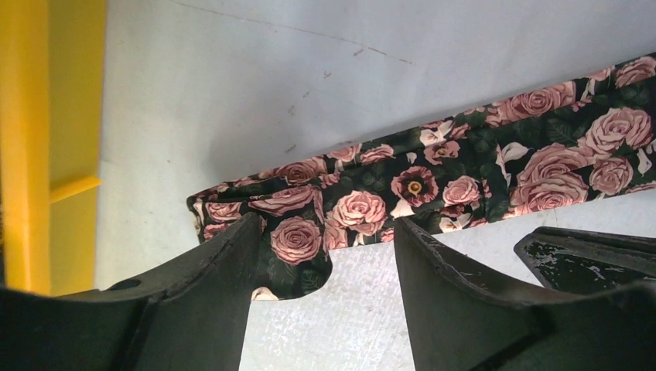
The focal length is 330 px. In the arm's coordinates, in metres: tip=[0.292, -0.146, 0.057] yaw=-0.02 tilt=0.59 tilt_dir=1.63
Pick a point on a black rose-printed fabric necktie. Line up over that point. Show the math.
Black rose-printed fabric necktie: at (548, 150)
Spot straight below the gripper: (325, 225)
Offset right in the image ~ 0.112 m
Offset up in the image ~ 0.029 m
Image right, in the arm's axes = (cos(yaw), sin(yaw)) = (cos(-0.02), sin(-0.02)) = (1.000, -0.020)
Image up, in the arm's axes = (-sin(yaw), cos(yaw)) = (0.020, 1.000)
Move = offset right * image right + offset up * image up = 0.112 * (1.000, -0.020) + 0.029 * (0.020, 1.000) = (0.113, 0.027) m
Target = tip + move = (0.292, -0.146) + (0.113, 0.027) = (0.405, -0.119) m
Length of the move = sqrt(0.113**2 + 0.027**2) = 0.116 m
Lined up before the move (within 0.02 m)? 0.116 >= 0.02, so no
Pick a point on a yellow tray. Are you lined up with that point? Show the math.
Yellow tray: at (51, 30)
Spot straight below the gripper: (325, 225)
Offset right in the image ~ -0.112 m
Offset up in the image ~ 0.083 m
Image right, in the arm's axes = (cos(yaw), sin(yaw)) = (cos(-0.02), sin(-0.02)) = (1.000, -0.020)
Image up, in the arm's axes = (-sin(yaw), cos(yaw)) = (0.020, 1.000)
Move = offset right * image right + offset up * image up = -0.112 * (1.000, -0.020) + 0.083 * (0.020, 1.000) = (-0.110, 0.085) m
Target = tip + move = (0.292, -0.146) + (-0.110, 0.085) = (0.182, -0.061) m
Length of the move = sqrt((-0.110)**2 + 0.085**2) = 0.139 m
Lined up (within 0.02 m)? 0.139 >= 0.02, so no
